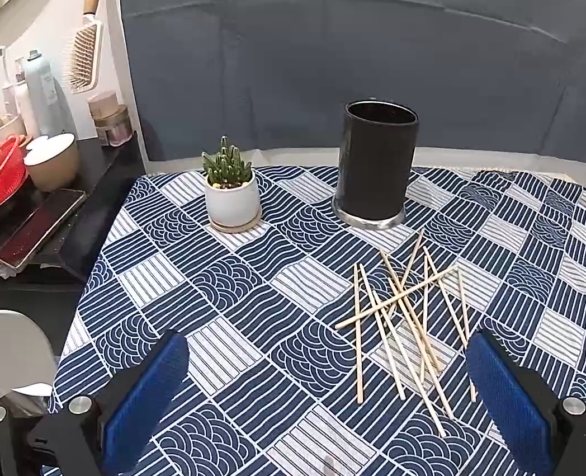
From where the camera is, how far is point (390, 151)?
423 millimetres

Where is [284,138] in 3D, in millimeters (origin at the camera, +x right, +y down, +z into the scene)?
(-19, -196, 666)

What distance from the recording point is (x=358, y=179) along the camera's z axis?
1.521 feet

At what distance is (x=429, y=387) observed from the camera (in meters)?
0.31

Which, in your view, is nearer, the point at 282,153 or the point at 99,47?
the point at 99,47

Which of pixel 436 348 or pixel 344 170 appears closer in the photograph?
pixel 436 348

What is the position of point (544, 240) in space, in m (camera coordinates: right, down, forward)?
(0.426, 0.004, 0.474)

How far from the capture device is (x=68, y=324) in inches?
16.90

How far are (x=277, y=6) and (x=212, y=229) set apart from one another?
15.30 inches

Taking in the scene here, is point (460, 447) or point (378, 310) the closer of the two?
point (460, 447)

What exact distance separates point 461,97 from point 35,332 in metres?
0.89

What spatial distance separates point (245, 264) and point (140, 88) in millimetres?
416

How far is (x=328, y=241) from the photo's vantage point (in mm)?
477

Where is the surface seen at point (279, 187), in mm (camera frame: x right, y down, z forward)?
(-23, -85, 571)

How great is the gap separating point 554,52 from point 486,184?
0.38 metres

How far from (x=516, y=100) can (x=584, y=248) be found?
362 millimetres

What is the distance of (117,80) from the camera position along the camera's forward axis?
1.828ft

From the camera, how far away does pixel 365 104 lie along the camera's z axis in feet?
1.54

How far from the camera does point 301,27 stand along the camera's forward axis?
0.52m

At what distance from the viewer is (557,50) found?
51.1 centimetres

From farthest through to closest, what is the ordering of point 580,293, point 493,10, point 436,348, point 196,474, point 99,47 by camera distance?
1. point 493,10
2. point 99,47
3. point 580,293
4. point 436,348
5. point 196,474

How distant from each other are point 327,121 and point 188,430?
573 mm

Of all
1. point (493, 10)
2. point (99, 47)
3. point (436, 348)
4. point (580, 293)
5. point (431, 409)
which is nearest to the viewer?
point (431, 409)
